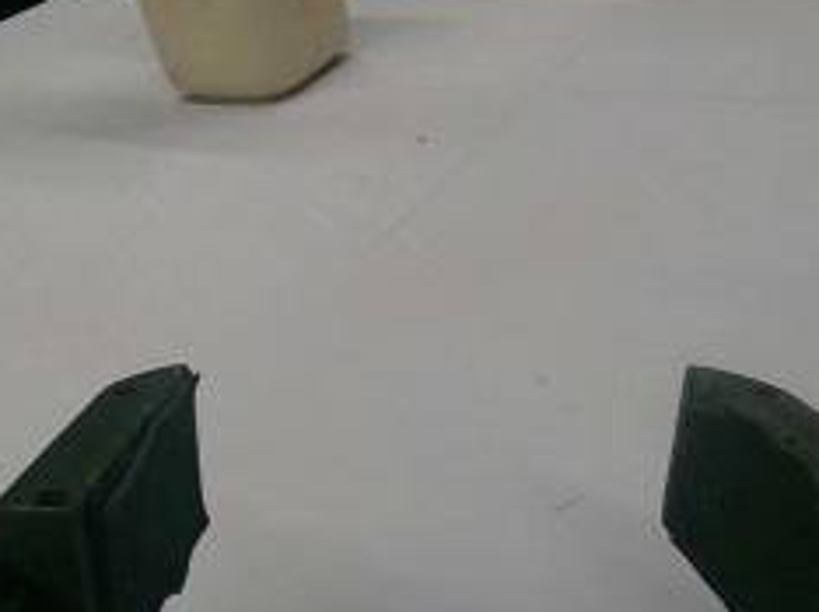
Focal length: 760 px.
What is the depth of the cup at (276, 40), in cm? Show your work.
Physical size ≈ 9.6 cm
Edges: (152, 40), (348, 40)
Size in the image = 348 - 152 = 196 px
Distance = focal length * physical size / size in the image = 760 * 9.6 / 196 = 37.2 cm
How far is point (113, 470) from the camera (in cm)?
7.4
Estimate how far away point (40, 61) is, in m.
0.509
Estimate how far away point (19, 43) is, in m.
0.559
